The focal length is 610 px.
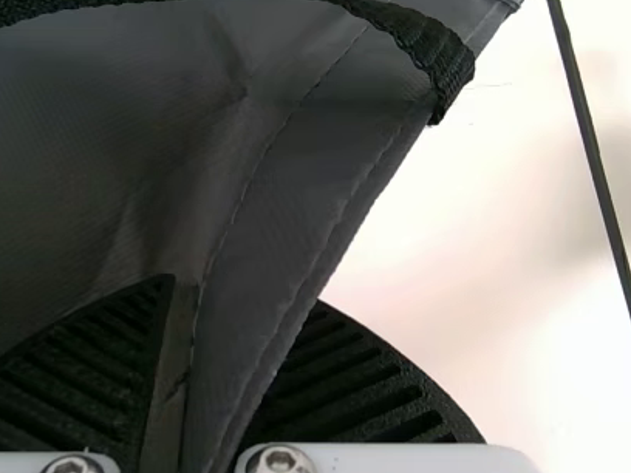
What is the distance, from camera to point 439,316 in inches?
15.67

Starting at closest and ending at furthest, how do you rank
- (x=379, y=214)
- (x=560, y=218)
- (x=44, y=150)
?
(x=44, y=150) → (x=379, y=214) → (x=560, y=218)

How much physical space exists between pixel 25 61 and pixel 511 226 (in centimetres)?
35.1

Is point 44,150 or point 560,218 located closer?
point 44,150

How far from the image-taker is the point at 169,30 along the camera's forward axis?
0.215 meters

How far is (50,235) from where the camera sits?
185mm

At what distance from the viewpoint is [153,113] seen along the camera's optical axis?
21.1 cm

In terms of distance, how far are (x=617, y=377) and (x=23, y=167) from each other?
18.35 inches

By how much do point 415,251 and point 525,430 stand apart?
15.1 centimetres

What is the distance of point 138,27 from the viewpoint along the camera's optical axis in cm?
21.0

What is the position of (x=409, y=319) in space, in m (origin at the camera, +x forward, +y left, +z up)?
(0.385, -0.058, -0.052)

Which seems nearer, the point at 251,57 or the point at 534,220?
the point at 251,57

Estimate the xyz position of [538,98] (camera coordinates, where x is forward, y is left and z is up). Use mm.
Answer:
(487, -172, 107)

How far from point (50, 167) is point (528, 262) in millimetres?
356

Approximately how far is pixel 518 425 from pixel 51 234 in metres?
0.351

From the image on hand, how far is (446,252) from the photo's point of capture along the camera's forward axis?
408 millimetres

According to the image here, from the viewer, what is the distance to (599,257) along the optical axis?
49.8 cm

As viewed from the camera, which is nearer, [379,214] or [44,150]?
[44,150]

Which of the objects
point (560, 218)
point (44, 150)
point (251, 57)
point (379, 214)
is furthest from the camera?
point (560, 218)

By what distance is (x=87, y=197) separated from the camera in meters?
0.194

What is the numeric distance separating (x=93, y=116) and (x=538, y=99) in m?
0.384

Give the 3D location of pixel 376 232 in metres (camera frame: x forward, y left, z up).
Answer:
(0.382, -0.037, 0.002)

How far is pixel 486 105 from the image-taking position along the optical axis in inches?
17.84
